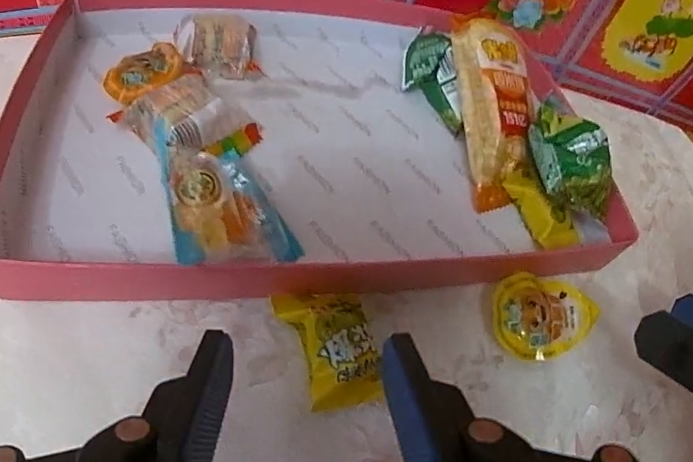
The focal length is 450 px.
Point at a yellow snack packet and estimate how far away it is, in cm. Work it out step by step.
Position in the image: (334, 351)
Edge pixels: (312, 296), (353, 406)
Span in pixels = √((353 - 312)² + (406 - 296)²) = 117 px
True span ≈ 4.1 cm
Depth = focal length × true span / span in pixels = 450 × 4.1 / 117 = 15.8 cm
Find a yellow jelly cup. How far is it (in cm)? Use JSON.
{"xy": [540, 317], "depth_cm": 15.8}
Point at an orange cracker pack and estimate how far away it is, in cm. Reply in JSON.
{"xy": [496, 91], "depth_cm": 19.5}
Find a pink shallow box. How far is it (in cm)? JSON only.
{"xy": [130, 277], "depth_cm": 13.5}
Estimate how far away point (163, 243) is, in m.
0.166
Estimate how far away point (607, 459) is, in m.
0.061
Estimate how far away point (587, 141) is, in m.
0.180
